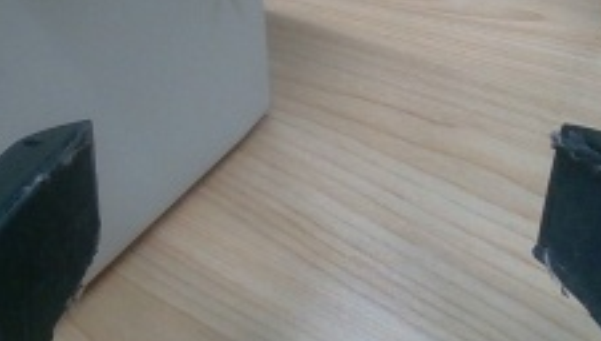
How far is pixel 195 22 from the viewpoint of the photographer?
0.165 m

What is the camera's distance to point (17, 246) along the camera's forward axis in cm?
6.8

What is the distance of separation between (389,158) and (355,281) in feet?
0.178

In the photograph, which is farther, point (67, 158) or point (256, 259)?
point (256, 259)

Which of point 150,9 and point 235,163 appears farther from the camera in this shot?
point 235,163

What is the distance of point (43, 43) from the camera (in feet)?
0.408

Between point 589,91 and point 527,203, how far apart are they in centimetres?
7.0

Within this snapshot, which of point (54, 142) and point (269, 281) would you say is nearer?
point (54, 142)

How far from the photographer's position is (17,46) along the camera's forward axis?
0.390 feet

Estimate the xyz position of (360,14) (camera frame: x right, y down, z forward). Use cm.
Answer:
(3.0, -7.8, 28.7)

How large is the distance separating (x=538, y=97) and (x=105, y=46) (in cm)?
16.9

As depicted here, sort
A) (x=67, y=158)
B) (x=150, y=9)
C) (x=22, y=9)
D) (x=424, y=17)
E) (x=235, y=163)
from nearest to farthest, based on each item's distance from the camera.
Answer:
1. (x=67, y=158)
2. (x=22, y=9)
3. (x=150, y=9)
4. (x=235, y=163)
5. (x=424, y=17)

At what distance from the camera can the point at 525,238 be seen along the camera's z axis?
182 millimetres

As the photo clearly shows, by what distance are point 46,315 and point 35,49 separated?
71mm

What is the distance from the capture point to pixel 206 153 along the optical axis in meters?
0.197

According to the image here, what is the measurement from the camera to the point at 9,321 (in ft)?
0.218

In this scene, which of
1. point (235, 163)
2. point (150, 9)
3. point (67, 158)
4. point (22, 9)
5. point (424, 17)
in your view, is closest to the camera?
point (67, 158)

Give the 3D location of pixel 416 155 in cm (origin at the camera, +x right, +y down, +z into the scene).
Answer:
(4.1, -0.6, 21.1)

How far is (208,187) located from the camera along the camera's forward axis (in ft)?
0.669

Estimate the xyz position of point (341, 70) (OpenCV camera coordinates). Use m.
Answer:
(0.018, -0.044, 0.253)

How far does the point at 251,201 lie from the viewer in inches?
7.80

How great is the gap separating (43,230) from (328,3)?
9.71 inches

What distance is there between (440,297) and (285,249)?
0.048 m
